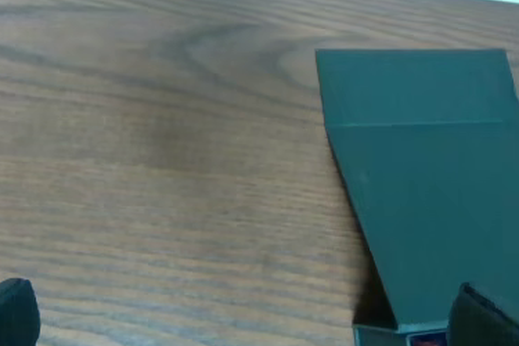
**if the hand moves 40 cm straight ahead, does it still fall short of the lid
Answer yes or no.**
No

**How far is the lid displaced sideways from the gripper fingers? (in centimetres) Number only. Use signs: + is right.**
+18.3

